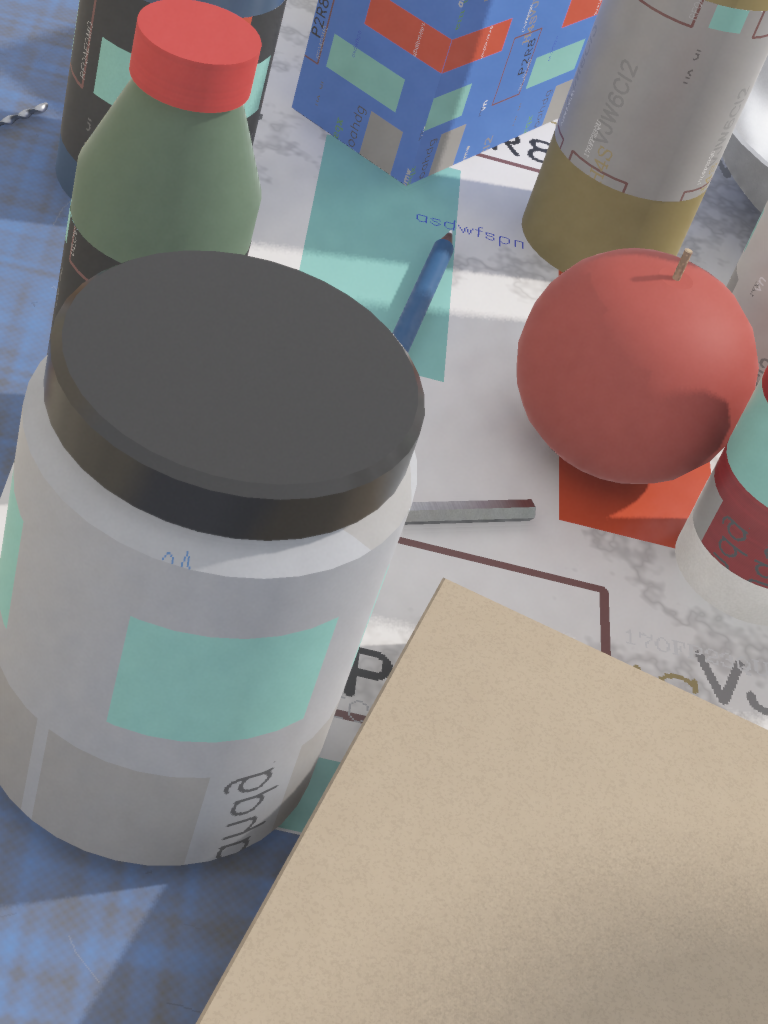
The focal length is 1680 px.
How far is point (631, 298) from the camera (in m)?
0.499
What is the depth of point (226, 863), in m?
0.400
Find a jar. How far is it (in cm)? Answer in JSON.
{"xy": [195, 549], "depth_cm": 32.1}
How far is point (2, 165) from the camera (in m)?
0.583
